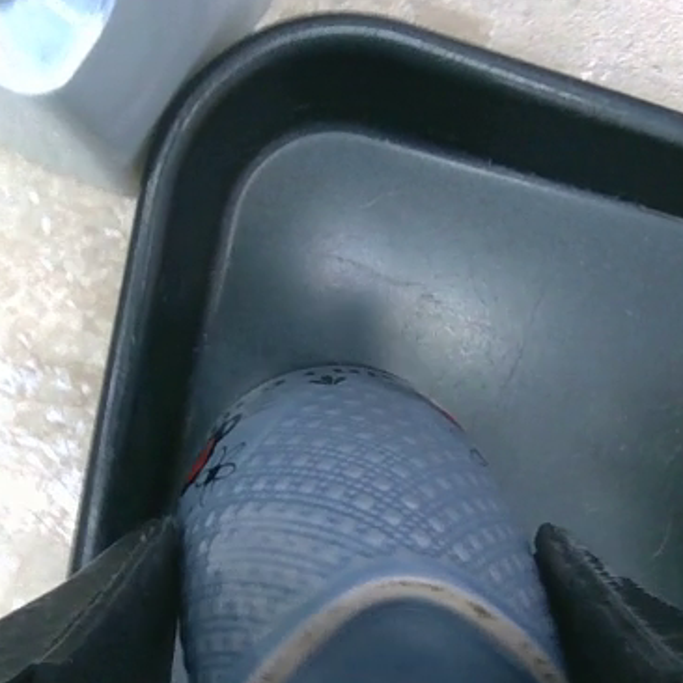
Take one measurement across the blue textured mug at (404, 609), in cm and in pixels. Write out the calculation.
Actual size ~ 5.0 cm
Edge pixels: (191, 675), (533, 571)
Size in the image = sqrt((533 - 191)**2 + (675 - 571)**2) = 357 px
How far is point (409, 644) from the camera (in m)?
0.10
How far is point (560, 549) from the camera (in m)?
0.12
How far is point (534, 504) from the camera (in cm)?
19.6
